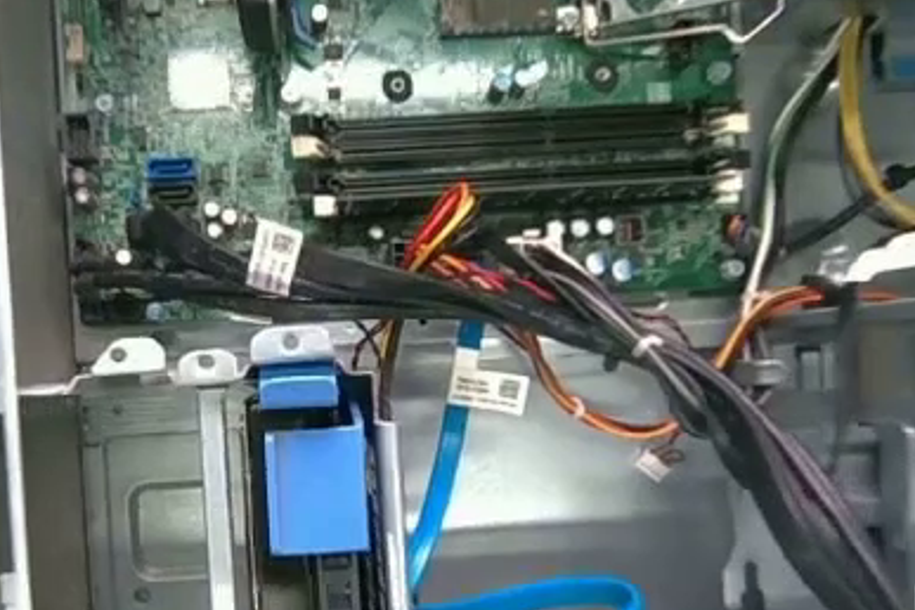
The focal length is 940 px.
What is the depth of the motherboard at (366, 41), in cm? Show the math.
Real size ≈ 24.0 cm
Endpoints: (62, 41), (727, 41)
Size in pixels = 727 − 62 = 665 px
Depth = focal length × real size ÷ size in pixels = 940 × 24.0 ÷ 665 = 33.9 cm
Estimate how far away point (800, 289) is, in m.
0.312
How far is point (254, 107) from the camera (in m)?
0.337
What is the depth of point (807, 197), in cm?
35.0
